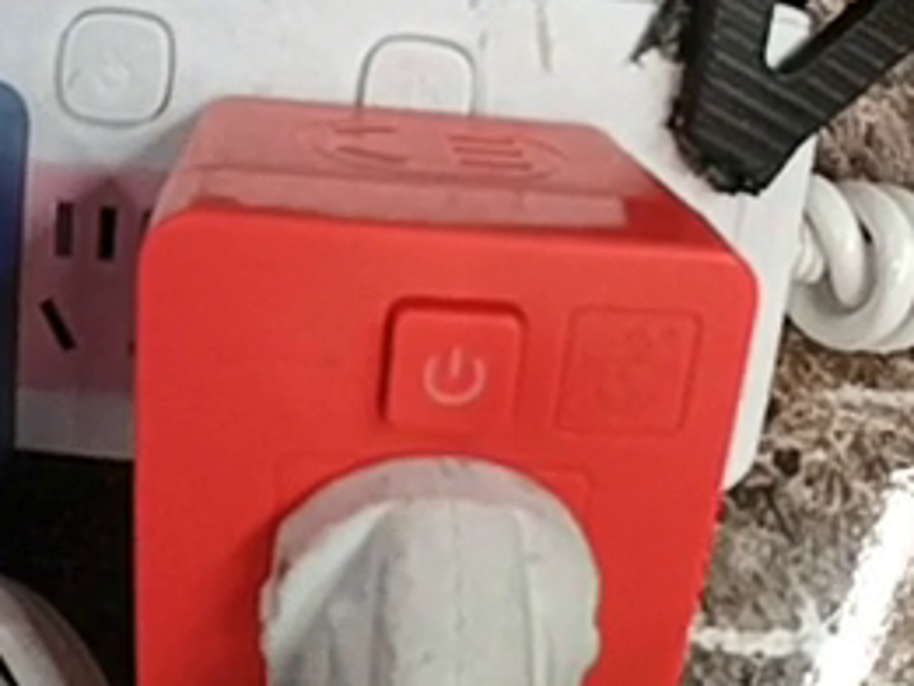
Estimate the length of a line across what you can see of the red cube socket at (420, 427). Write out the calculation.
Actual size ≈ 5.7 cm
Endpoints: (137, 413), (725, 444)
Size in the image = √((725 - 137)² + (444 - 413)²) = 589 px
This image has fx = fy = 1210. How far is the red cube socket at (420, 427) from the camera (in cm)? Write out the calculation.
Distance = focal length · actual size / size in the image = 1210 · 5.7 / 589 = 11.7 cm
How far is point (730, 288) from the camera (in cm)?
11.1
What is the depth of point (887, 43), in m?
0.16
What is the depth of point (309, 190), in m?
0.12
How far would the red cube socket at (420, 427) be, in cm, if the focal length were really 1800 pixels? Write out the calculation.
Distance = focal length · actual size / size in the image = 1800 · 5.7 / 589 = 17.4 cm
